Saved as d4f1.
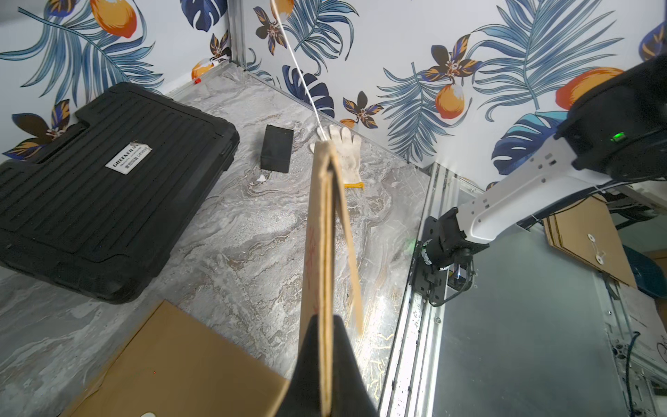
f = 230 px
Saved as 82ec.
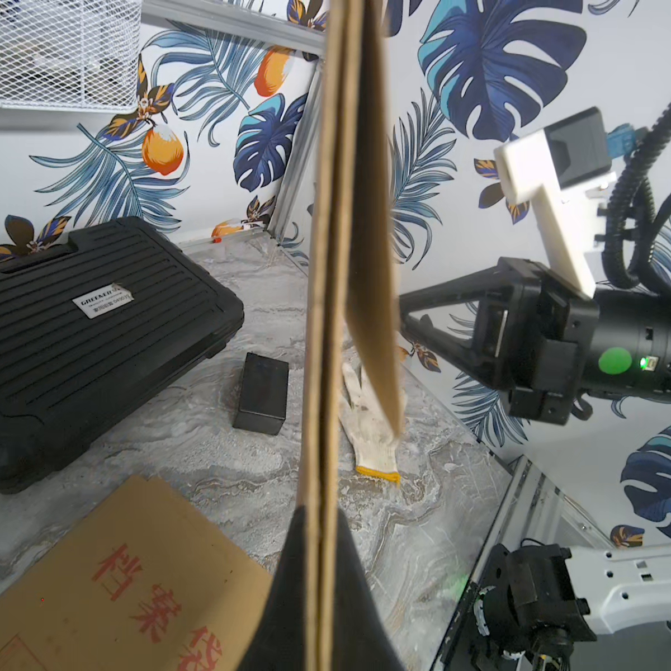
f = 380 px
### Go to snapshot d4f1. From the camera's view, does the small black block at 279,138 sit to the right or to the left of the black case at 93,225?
Right

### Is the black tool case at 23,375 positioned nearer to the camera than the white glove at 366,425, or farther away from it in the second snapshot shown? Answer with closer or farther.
Closer

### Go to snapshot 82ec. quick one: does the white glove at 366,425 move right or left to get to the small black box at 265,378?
Left

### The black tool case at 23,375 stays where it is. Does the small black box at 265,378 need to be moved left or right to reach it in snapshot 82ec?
Left

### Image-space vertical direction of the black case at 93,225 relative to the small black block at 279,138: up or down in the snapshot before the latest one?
Down

